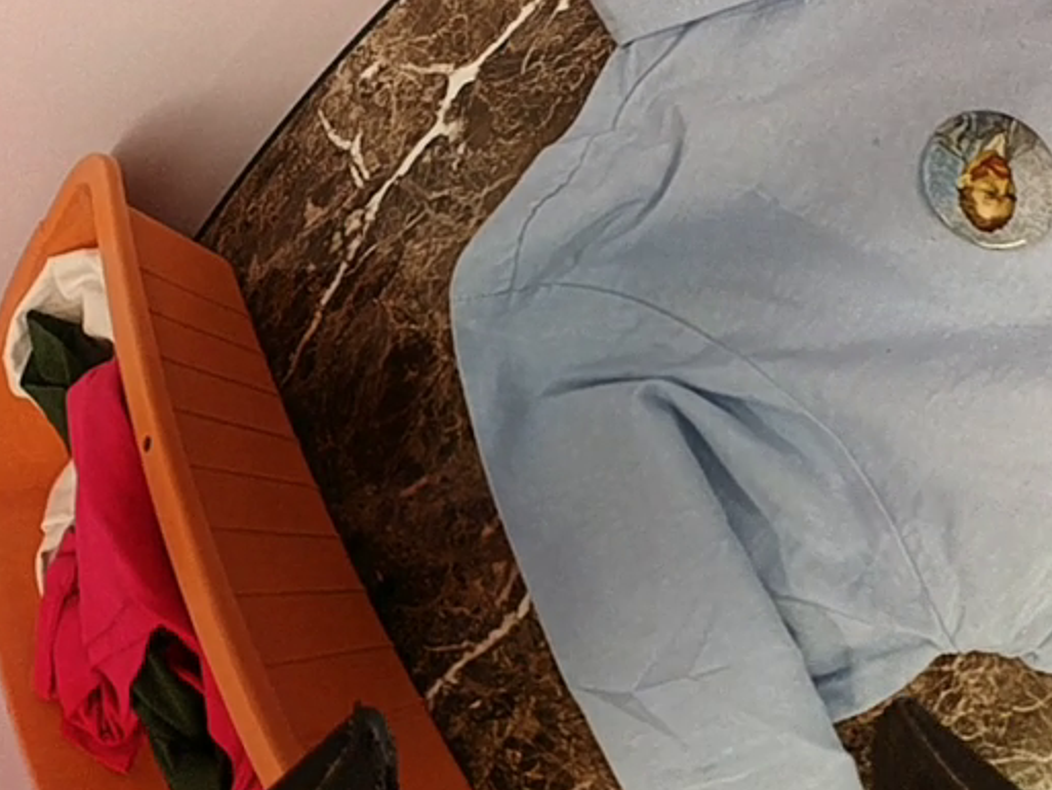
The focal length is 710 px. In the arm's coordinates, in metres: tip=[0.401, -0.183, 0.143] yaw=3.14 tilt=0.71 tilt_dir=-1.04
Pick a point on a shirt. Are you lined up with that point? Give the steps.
Shirt: pixel (813, 446)
Where the gripper would land if lowered straight down: (782, 625)
Error right in the picture ≈ 0.008 m
Error up in the picture ≈ 0.050 m
Picture right, in the arm's axes = (cos(yaw), sin(yaw)) = (cos(3.14), sin(3.14)) = (-1.000, 0.002)
Picture up, in the arm's axes = (-sin(yaw), cos(yaw)) = (-0.002, -1.000)
Move = error right * picture right + error up * picture up = 0.008 * (-1.000, 0.002) + 0.050 * (-0.002, -1.000) = (-0.008, -0.050) m
New position = tip + move = (0.401, -0.183) + (-0.008, -0.050) = (0.393, -0.233) m
Length of the move = sqrt((-0.008)^2 + (-0.050)^2) = 0.051 m
Lined up (within 0.02 m)? 0.051 >= 0.02, so no
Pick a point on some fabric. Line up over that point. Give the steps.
Fabric: pixel (130, 569)
Where the gripper would land if lowered straight down: (782, 625)
Error right in the picture ≈ -0.192 m
Error up in the picture ≈ 0.009 m
Picture right, in the arm's axes = (cos(yaw), sin(yaw)) = (cos(3.14), sin(3.14)) = (-1.000, 0.002)
Picture up, in the arm's axes = (-sin(yaw), cos(yaw)) = (-0.002, -1.000)
Move = error right * picture right + error up * picture up = -0.192 * (-1.000, 0.002) + 0.009 * (-0.002, -1.000) = (0.192, -0.009) m
New position = tip + move = (0.401, -0.183) + (0.192, -0.009) = (0.593, -0.192) m
Length of the move = sqrt(0.192^2 + (-0.009)^2) = 0.192 m
Lined up already (within 0.02 m)? 0.192 >= 0.02, so no
